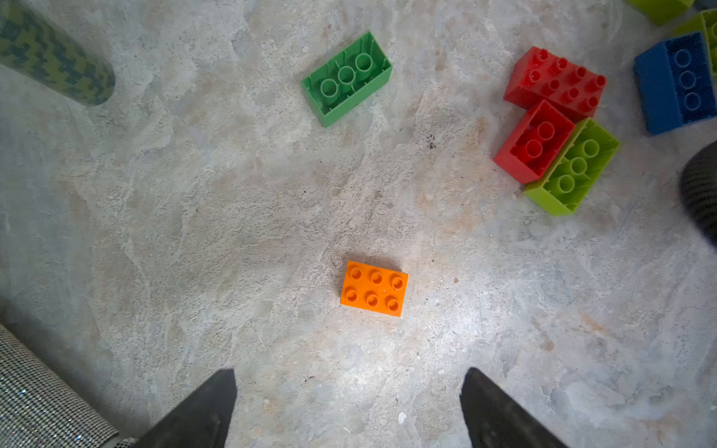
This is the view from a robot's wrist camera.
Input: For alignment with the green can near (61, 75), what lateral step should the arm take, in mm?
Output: Roughly 197 millimetres to the left for the green can near (61, 75).
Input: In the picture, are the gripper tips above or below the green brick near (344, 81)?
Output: In the picture, the gripper tips are below the green brick near (344, 81).
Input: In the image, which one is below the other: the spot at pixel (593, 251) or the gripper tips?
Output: In the image, the gripper tips are below the spot at pixel (593, 251).
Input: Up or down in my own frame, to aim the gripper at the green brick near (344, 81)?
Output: In the tool frame, the vertical direction toward the green brick near (344, 81) is up.
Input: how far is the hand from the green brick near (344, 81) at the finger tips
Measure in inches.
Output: About 7.5 inches.
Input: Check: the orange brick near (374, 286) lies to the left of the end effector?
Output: no
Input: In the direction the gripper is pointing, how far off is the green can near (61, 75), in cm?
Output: Still 13.8 centimetres.
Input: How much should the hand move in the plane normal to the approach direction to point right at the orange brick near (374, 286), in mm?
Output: To center the orange brick near (374, 286) on the tool axis, the gripper moves 19 millimetres to the right and 30 millimetres down.
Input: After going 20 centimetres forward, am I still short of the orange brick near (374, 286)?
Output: no
